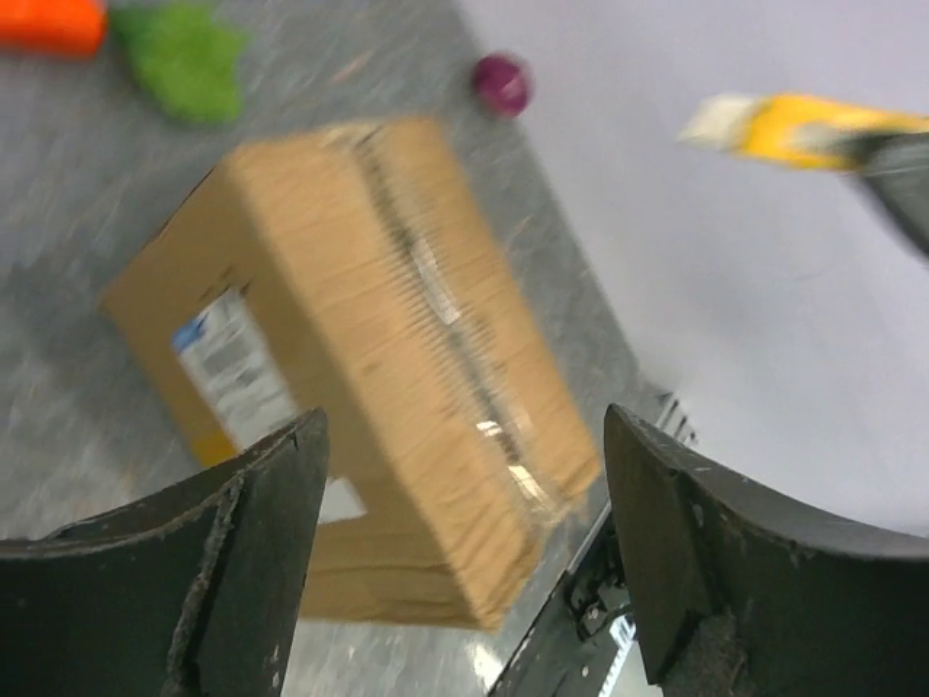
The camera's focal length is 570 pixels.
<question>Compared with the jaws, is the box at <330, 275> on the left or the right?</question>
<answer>Left</answer>
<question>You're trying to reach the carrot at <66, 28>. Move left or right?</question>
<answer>Left</answer>
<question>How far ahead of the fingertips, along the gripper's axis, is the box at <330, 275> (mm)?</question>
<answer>109 mm</answer>
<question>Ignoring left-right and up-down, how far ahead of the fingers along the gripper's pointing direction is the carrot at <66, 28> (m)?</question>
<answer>0.29 m</answer>
